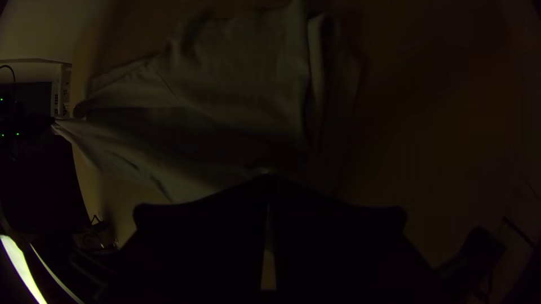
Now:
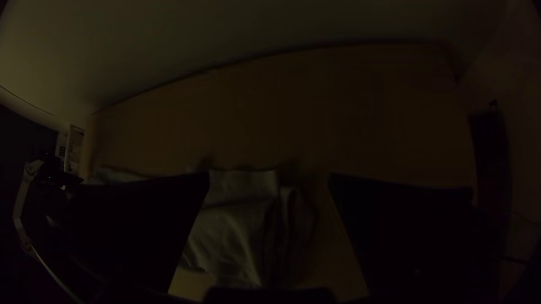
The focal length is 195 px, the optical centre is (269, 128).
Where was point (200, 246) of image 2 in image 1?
[191, 125]
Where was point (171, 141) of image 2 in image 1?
[162, 9]
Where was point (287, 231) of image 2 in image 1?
[322, 83]
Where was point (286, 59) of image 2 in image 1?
out of view
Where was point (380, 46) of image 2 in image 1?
out of view
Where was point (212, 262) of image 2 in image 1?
[206, 147]
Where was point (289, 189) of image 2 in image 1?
[320, 17]
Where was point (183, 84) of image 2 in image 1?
out of view
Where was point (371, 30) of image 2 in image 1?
out of view
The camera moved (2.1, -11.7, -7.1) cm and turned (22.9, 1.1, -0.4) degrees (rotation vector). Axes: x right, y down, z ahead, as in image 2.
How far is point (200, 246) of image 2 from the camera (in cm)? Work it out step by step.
Same point in image 1: (191, 125)
Lens distortion: too large to triangulate
Depth ≈ 25.6 cm
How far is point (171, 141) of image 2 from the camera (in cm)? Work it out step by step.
Same point in image 1: (162, 9)
Lens distortion: too large to triangulate
Depth ≈ 36.1 cm
